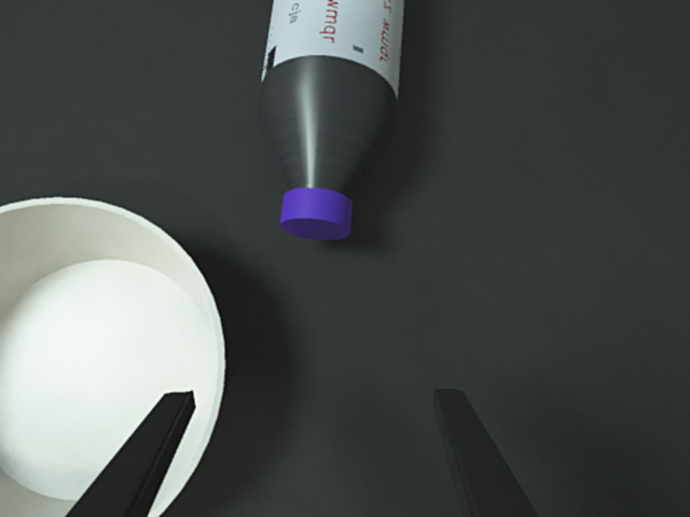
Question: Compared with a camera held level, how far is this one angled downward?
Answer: 76 degrees.

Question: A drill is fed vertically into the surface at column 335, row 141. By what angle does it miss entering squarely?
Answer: 34 degrees.

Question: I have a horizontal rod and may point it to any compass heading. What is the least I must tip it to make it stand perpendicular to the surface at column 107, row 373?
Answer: 90 degrees.

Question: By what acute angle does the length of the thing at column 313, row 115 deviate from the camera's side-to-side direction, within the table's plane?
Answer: 85 degrees.

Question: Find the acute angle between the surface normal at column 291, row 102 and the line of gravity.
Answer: 40 degrees.

